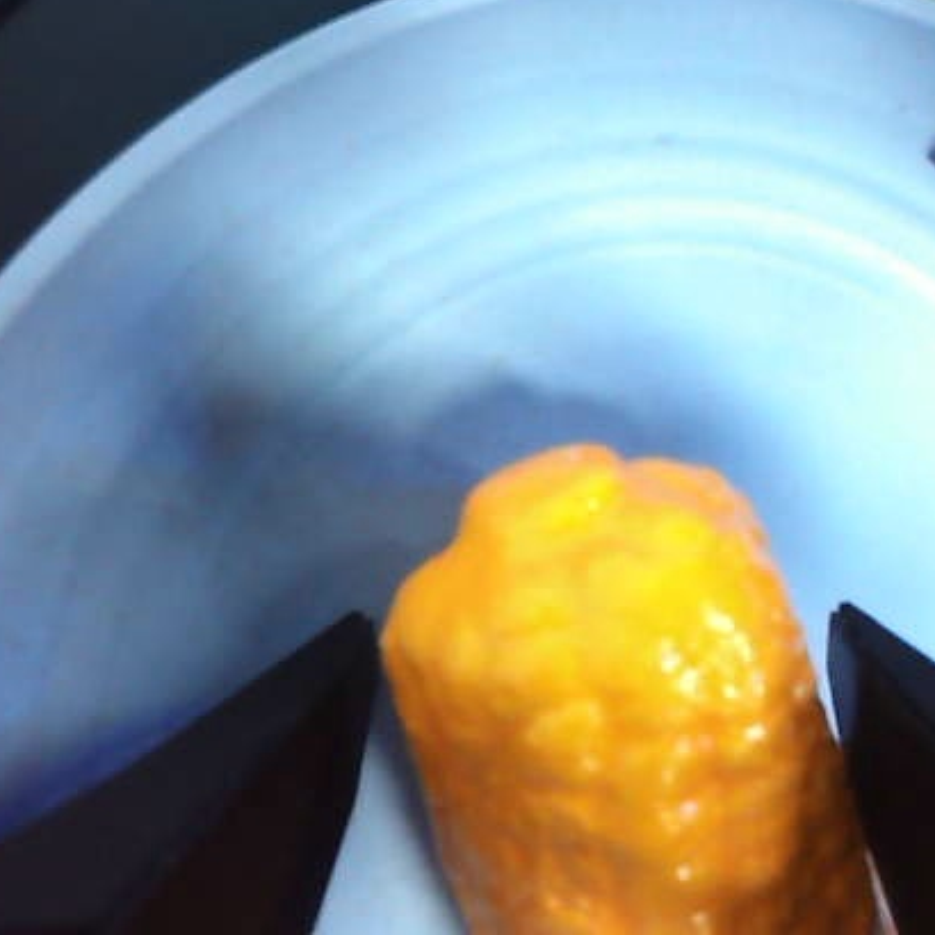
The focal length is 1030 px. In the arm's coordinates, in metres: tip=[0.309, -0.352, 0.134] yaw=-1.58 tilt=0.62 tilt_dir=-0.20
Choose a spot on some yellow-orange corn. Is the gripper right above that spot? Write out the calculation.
Yellow-orange corn: at (623, 719)
Where the gripper would land: (613, 637)
Error right in the image ≈ -0.002 m
Error up in the image ≈ -0.008 m
Image right, in the arm's axes = (cos(yaw), sin(yaw)) = (cos(-1.58), sin(-1.58)) = (-0.009, -1.000)
Image up, in the arm's axes = (-sin(yaw), cos(yaw)) = (1.000, -0.009)
Move = error right × image right + error up × image up = -0.002 × (-0.009, -1.000) + (-0.008) × (1.000, -0.009) = (-0.008, 0.002) m
Goal = tip + move = (0.309, -0.352) + (-0.008, 0.002) = (0.301, -0.350) m
Distance to move = √((-0.008)² + 0.002²) = 0.008 m
Lined up (within 0.02 m)? 0.008 < 0.02, so yes
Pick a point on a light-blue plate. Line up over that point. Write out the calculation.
Light-blue plate: at (771, 251)
Where the gripper would land: (613, 637)
Error right in the image ≈ 0.025 m
Error up in the image ≈ 0.054 m
Image right, in the arm's axes = (cos(yaw), sin(yaw)) = (cos(-1.58), sin(-1.58)) = (-0.009, -1.000)
Image up, in the arm's axes = (-sin(yaw), cos(yaw)) = (1.000, -0.009)
Move = error right × image right + error up × image up = 0.025 × (-0.009, -1.000) + 0.054 × (1.000, -0.009) = (0.054, -0.025) m
Goal = tip + move = (0.309, -0.352) + (0.054, -0.025) = (0.363, -0.377) m
Distance to move = √(0.054² + (-0.025)²) = 0.060 m
Lined up to begin with (within 0.02 m)? 0.060 ≥ 0.02, so no
